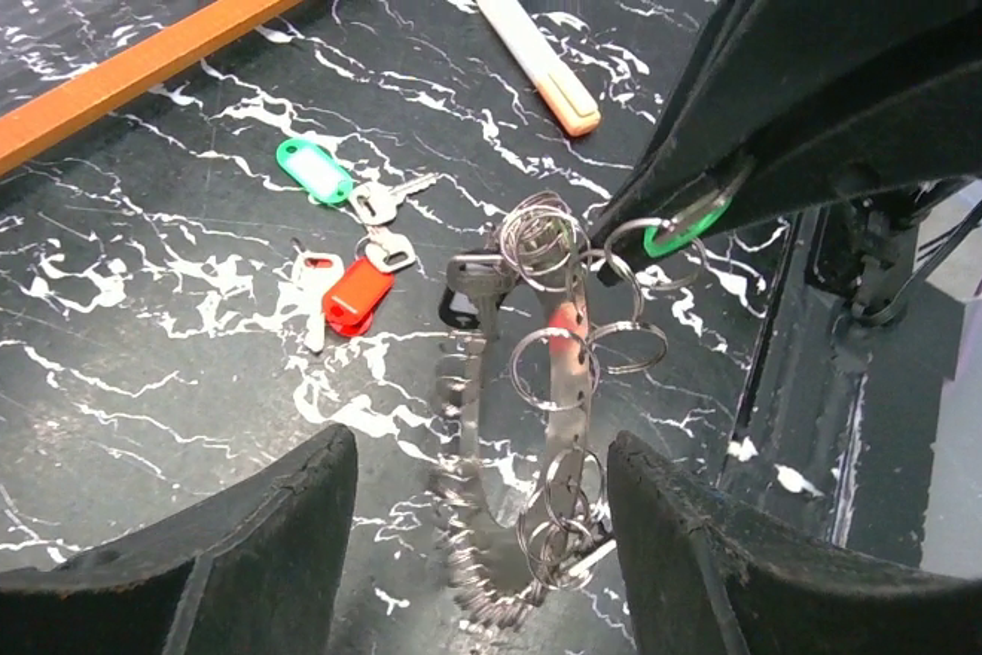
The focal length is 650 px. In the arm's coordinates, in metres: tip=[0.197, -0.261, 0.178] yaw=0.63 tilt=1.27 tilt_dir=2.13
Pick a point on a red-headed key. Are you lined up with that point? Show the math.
Red-headed key: at (354, 296)
Spot straight below the gripper: (397, 531)
Gap right in the picture ≈ -0.029 m
Gap up in the picture ≈ 0.110 m
Picture right, in the arm's axes = (cos(yaw), sin(yaw)) = (cos(0.63), sin(0.63)) = (0.808, 0.589)
Picture up, in the arm's axes = (-sin(yaw), cos(yaw)) = (-0.589, 0.808)
Move = gap right * picture right + gap up * picture up = -0.029 * (0.808, 0.589) + 0.110 * (-0.589, 0.808) = (-0.088, 0.072) m
Goal = tip + move = (0.197, -0.261) + (-0.088, 0.072) = (0.109, -0.189) m
Distance to move = sqrt((-0.088)^2 + 0.072^2) = 0.114 m
Lined up (within 0.02 m)? 0.114 >= 0.02, so no
